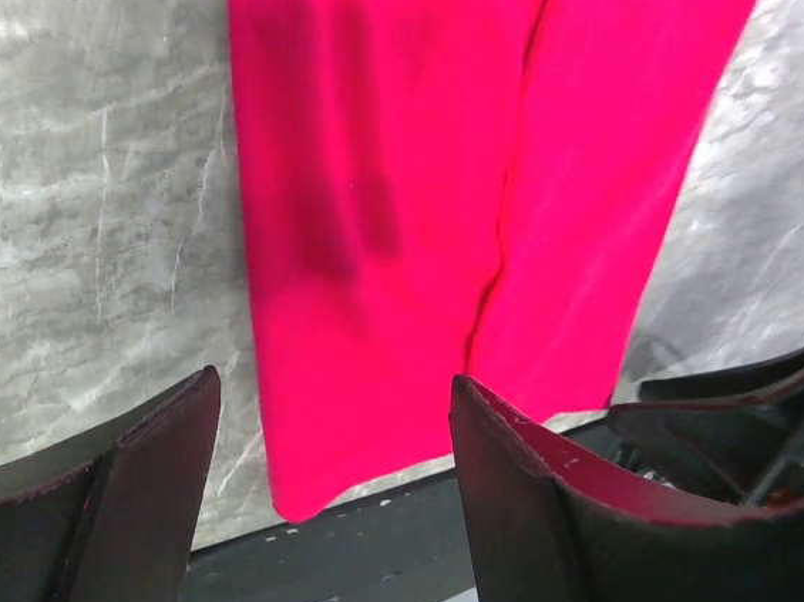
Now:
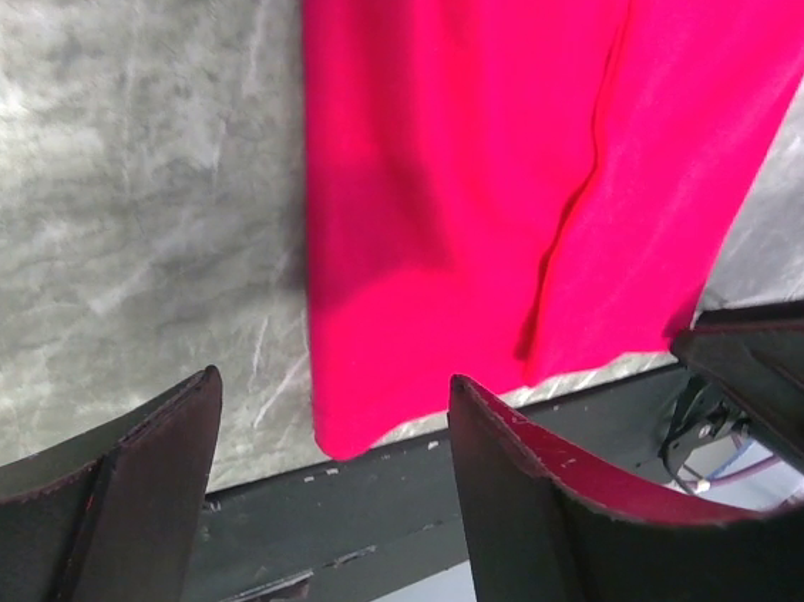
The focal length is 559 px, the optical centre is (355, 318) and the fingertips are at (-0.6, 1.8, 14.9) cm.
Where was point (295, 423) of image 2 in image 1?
[254, 490]
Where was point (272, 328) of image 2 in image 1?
[229, 411]
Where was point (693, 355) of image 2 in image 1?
[621, 425]
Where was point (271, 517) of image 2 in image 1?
[237, 574]
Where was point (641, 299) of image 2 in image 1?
[563, 368]
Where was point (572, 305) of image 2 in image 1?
[498, 378]
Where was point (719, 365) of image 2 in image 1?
[642, 436]
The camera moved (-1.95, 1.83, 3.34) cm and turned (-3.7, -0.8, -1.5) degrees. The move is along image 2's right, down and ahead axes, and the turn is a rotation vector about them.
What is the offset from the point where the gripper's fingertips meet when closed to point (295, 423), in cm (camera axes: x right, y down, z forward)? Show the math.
Match in image 1: (254, 490)
Lens distortion: small
Without the rotation = (254, 490) rotated by (3.7, 0.8, 1.5) degrees = (260, 448)
Shift in x = 260 - 295 = -35 px
Pixels from centre = 260 - 355 = -95 px
Depth = (focal length * move right - pixels from centre * move ahead) / shift = (559 * (-1.95) - (-95) * 3.34) / (-35) = (-1090.05 - (-317.3)) / (-35) = -772.75 / (-35) = 22.1 cm
Right of the camera = (x - centre x) * depth / focal length = (295 - 355) * 22.1 / 559 = -2.4 cm
Down from the camera = (y - centre y) * depth / focal length = (423 - 318) * 22.1 / 559 = 4.2 cm
Offset = (right, down, depth) - fingertips = (-2.4, 4.2, 22.1) - (-0.6, 1.8, 14.9) = (-1.8, 2.4, 7.2) cm
Between the fingers? no
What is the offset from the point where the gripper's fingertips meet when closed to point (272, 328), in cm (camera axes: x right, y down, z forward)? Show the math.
Match in image 1: (229, 411)
Lens distortion: small
Without the rotation = (229, 411) rotated by (3.7, 0.8, 1.5) degrees = (236, 371)
Shift in y = 371 - 328 = 43 px
Pixels from centre = 371 - 318 = 53 px
Depth = (focal length * move down - pixels from centre * move ahead) / shift = (559 * 1.83 - 53 * 3.34) / 43 = (1022.97 - 177.02) / 43 = 845.95 / 43 = 19.7 cm
Right of the camera = (x - centre x) * depth / focal length = (272 - 355) * 19.7 / 559 = -2.9 cm
Down from the camera = (y - centre y) * depth / focal length = (328 - 318) * 19.7 / 559 = 0.4 cm
Offset = (right, down, depth) - fingertips = (-2.9, 0.4, 19.7) - (-0.6, 1.8, 14.9) = (-2.3, -1.4, 4.8) cm
Between the fingers? no
